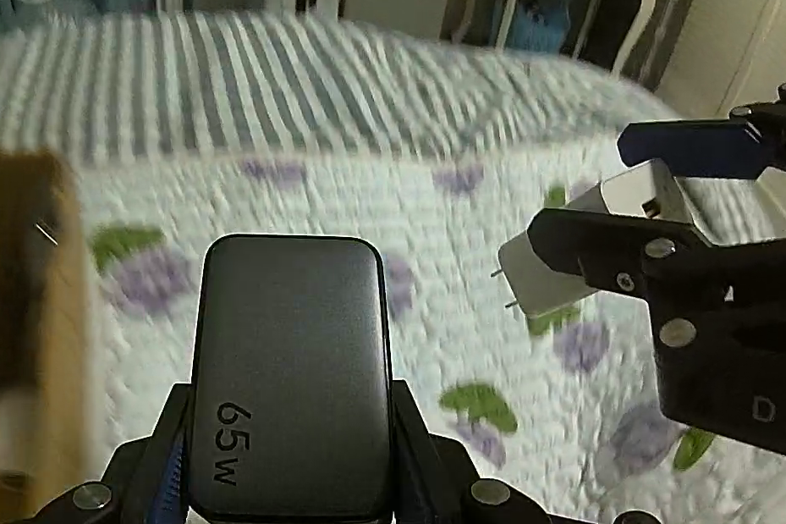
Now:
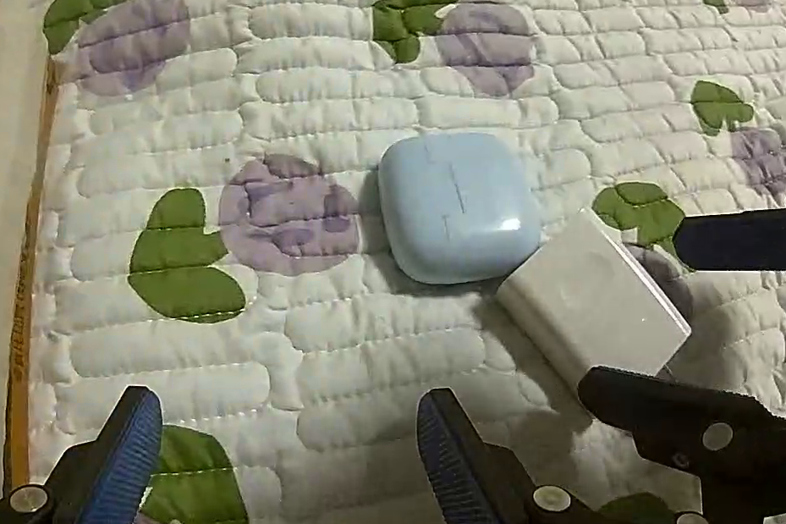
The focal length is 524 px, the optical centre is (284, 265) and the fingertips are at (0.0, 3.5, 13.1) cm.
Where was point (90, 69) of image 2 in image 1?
[123, 297]
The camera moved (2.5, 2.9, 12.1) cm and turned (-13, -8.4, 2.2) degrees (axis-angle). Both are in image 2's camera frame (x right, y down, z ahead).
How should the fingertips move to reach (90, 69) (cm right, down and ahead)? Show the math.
Same point in image 1: (123, 297)
Lens distortion: too large to triangulate
Depth ~ 18.4 cm
Right of the camera ~ -7.5 cm
Down from the camera ~ -7.6 cm
From the fingertips = (right, down, depth) - fingertips = (-7.5, -7.6, 18.4) - (0.0, 3.5, 13.1) = (-7.5, -11.1, 5.3) cm
If I closed now, would that point be between the fingertips? no
